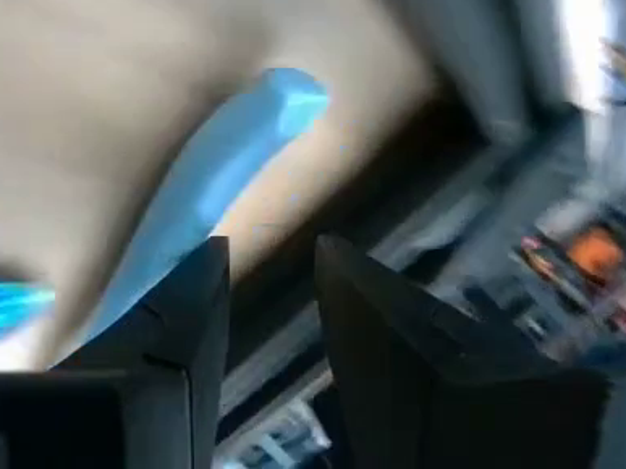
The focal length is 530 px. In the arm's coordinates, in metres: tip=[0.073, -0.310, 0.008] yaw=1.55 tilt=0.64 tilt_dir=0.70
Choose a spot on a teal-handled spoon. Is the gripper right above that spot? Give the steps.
Teal-handled spoon: pixel (203, 194)
Going straight down, the gripper lands at: (232, 186)
Gap right in the picture ≈ -0.011 m
Gap up in the picture ≈ 0.013 m
Picture right, in the arm's axes = (cos(yaw), sin(yaw)) = (cos(1.55), sin(1.55)) = (0.021, 1.000)
Picture up, in the arm's axes = (-sin(yaw), cos(yaw)) = (-1.000, 0.021)
Move = gap right * picture right + gap up * picture up = -0.011 * (0.021, 1.000) + 0.013 * (-1.000, 0.021) = (-0.013, -0.011) m
Target = tip + move = (0.073, -0.310) + (-0.013, -0.011) = (0.060, -0.321) m
Length of the move = sqrt((-0.013)^2 + (-0.011)^2) = 0.017 m
Lined up (within 0.02 m)? 0.017 < 0.02, so yes
